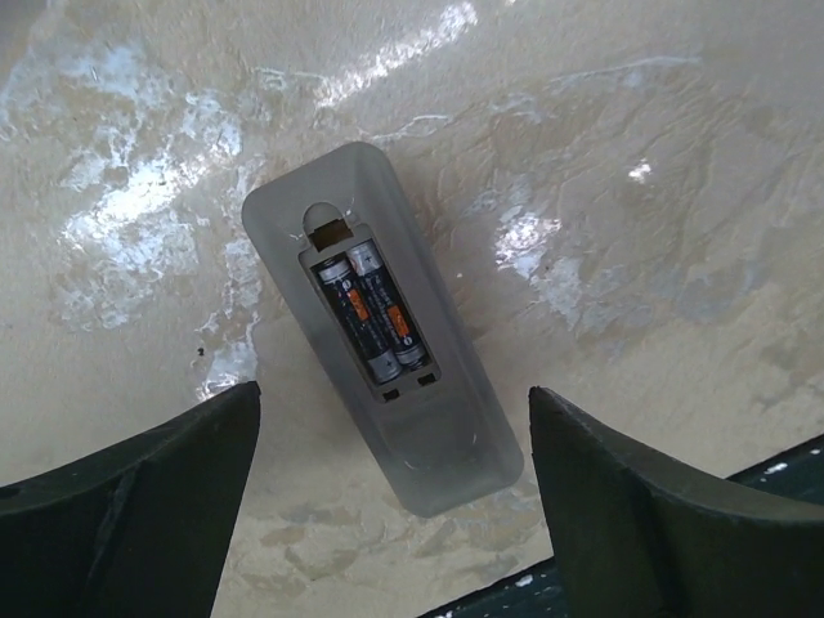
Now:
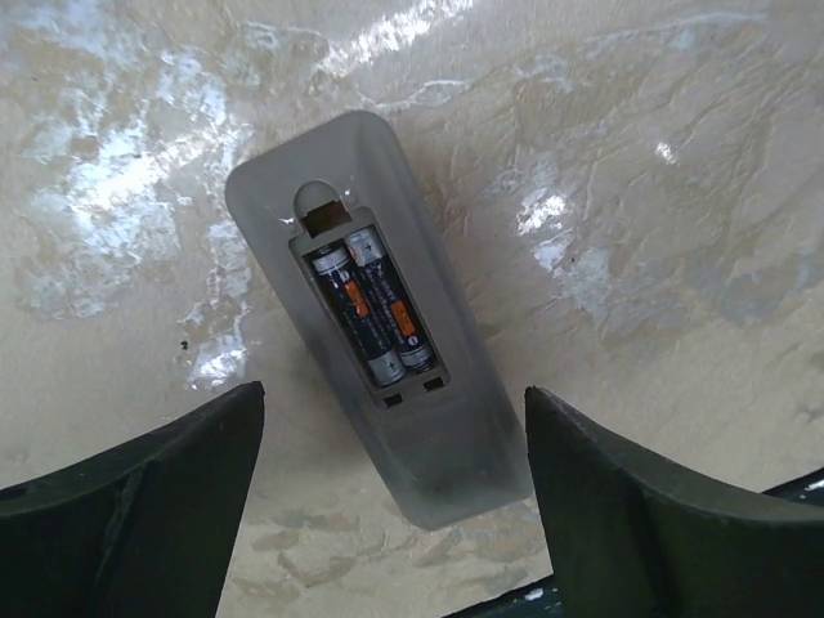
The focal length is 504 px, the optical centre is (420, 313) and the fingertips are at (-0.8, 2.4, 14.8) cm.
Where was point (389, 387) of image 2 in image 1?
[387, 383]
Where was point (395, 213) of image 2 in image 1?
[391, 229]
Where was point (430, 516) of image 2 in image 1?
[425, 505]
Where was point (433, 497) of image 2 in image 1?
[427, 487]
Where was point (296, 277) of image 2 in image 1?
[305, 286]
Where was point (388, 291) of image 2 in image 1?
[385, 297]
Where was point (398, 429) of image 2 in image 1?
[395, 422]
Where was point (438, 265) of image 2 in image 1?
[429, 274]
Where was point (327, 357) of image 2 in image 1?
[331, 358]
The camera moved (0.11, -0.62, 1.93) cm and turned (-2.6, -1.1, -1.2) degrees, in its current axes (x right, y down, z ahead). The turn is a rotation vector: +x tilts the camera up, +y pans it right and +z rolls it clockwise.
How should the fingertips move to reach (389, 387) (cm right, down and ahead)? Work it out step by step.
Match in image 1: (387, 383)
Lens distortion: small
With the camera's turn undone = (387, 383) rotated by (2.6, 1.1, 1.2) degrees = (396, 359)
Shift in y = 359 - 387 = -28 px
Pixels from centre = 359 - 313 = 46 px
Depth = (focal length · move down - pixels from centre · move ahead) / shift = (504 · (-0.62) - 46 · 1.93) / (-28) = (-312.48 - 88.78) / (-28) = -401.26 / (-28) = 14.3 cm
Right of the camera = (x - centre x) · depth / focal length = (389 - 420) · 14.3 / 504 = -0.9 cm
Down from the camera = (y - centre y) · depth / focal length = (387 - 313) · 14.3 / 504 = 2.1 cm
Offset = (right, down, depth) - fingertips = (-0.9, 2.1, 14.3) - (-0.8, 2.4, 14.8) = (-0.1, -0.3, -0.5) cm
Between the fingers? yes
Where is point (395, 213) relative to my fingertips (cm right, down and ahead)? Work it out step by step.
Match in image 1: (391, 229)
Lens distortion: small
With the camera's turn undone = (391, 229) rotated by (2.6, 1.1, 1.2) degrees = (403, 205)
Shift in x = 403 - 395 = 8 px, too small to triangulate
Depth by eye ≈ 13.4 cm
Right of the camera = (x - centre x) · depth / focal length = (395 - 420) · 13.4 / 504 = -0.7 cm
Down from the camera = (y - centre y) · depth / focal length = (213 - 313) · 13.4 / 504 = -2.7 cm
Offset = (right, down, depth) - fingertips = (-0.7, -2.7, 13.4) - (-0.8, 2.4, 14.8) = (0.1, -5.1, -1.4) cm
Between the fingers? no
